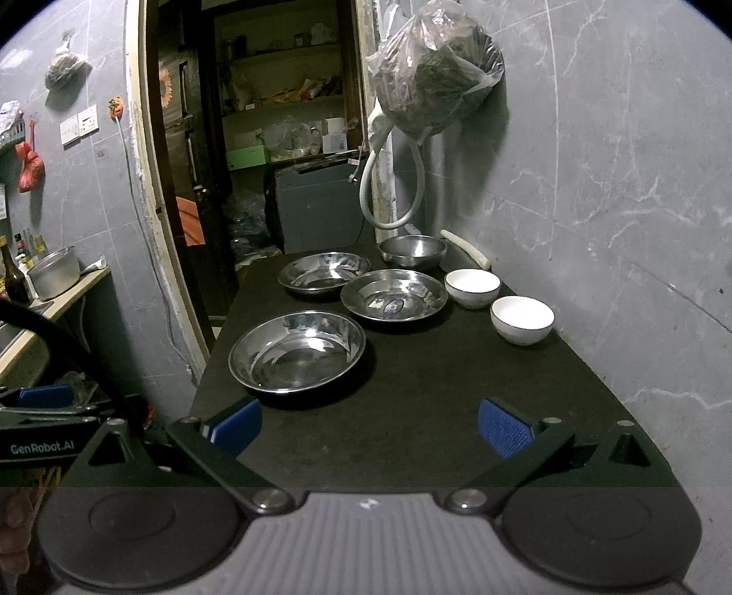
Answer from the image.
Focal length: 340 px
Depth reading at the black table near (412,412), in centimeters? That's 33.4cm.
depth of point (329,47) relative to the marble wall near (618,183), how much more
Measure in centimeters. Something like 135.7cm.
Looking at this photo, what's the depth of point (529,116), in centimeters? It's 38.9cm away.
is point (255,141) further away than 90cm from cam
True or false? True.
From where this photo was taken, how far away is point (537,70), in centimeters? The camera is 33.1cm from point (537,70).
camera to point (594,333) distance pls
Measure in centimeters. Around 35.6cm.
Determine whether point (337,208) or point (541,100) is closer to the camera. The closer one is point (541,100).
